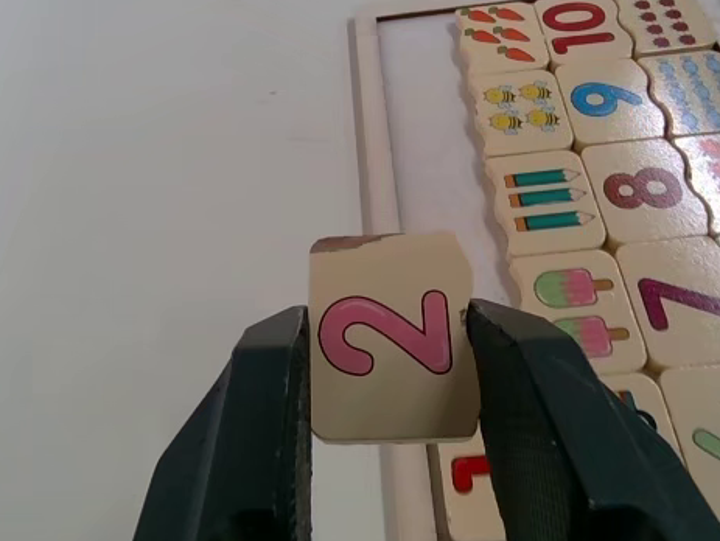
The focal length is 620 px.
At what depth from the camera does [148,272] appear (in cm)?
18.3

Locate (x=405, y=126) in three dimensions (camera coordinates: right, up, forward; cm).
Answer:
(1.5, 4.8, 20.3)

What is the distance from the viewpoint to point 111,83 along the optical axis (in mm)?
230

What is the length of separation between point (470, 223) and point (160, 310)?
93 mm

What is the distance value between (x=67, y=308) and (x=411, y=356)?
0.418 feet

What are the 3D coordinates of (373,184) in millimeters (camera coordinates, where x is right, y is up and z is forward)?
(4, 27, 192)

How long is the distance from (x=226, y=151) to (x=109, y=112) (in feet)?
0.174

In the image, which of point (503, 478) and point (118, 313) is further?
point (118, 313)

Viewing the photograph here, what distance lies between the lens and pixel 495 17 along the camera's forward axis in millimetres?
221

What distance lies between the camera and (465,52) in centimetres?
21.3

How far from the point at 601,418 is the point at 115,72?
0.739ft

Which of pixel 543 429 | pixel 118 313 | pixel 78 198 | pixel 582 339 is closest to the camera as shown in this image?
pixel 543 429

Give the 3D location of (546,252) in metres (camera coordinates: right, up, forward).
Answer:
(0.051, 0.005, 0.169)

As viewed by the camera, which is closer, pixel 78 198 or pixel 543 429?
pixel 543 429

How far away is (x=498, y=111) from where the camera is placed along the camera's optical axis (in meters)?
0.198

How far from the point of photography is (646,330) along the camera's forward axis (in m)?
0.155

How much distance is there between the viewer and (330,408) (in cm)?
9.4

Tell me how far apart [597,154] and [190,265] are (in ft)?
0.415

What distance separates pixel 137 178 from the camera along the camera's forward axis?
8.02 inches

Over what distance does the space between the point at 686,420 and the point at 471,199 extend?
0.080 m

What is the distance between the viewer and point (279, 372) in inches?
3.04

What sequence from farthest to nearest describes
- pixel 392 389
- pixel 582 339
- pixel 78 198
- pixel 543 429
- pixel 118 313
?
pixel 78 198, pixel 118 313, pixel 582 339, pixel 392 389, pixel 543 429

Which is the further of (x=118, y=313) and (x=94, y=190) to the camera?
(x=94, y=190)
